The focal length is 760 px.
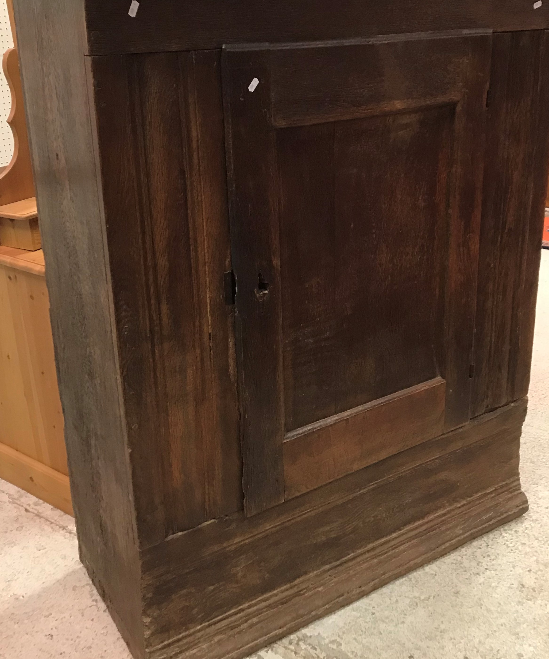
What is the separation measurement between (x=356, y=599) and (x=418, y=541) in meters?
0.19

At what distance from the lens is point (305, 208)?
4.17ft

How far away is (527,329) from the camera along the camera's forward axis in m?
1.66

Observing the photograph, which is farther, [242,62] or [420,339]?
[420,339]

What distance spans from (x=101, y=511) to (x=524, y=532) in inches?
37.9

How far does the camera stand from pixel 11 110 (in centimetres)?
173

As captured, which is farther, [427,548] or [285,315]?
[427,548]

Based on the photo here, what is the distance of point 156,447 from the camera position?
4.13 feet

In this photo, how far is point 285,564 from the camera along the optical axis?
1.50 m

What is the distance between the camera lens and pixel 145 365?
1200 mm

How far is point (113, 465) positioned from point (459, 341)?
729 millimetres

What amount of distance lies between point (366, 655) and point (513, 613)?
0.32 metres

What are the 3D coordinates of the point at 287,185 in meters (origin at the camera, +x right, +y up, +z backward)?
(0.02, 0.24, -1.24)

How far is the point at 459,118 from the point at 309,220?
14.0 inches

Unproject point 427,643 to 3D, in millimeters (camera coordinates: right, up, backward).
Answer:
(291, -597, -1462)

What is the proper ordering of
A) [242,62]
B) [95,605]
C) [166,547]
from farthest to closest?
[95,605], [166,547], [242,62]

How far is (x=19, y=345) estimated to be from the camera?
1.85m

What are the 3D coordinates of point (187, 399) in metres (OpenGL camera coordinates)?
(-0.14, -0.12, -1.26)

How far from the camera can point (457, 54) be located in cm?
133

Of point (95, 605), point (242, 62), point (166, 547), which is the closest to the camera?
point (242, 62)

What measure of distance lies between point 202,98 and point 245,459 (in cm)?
62

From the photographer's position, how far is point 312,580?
154 cm

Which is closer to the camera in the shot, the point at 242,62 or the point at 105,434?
the point at 242,62
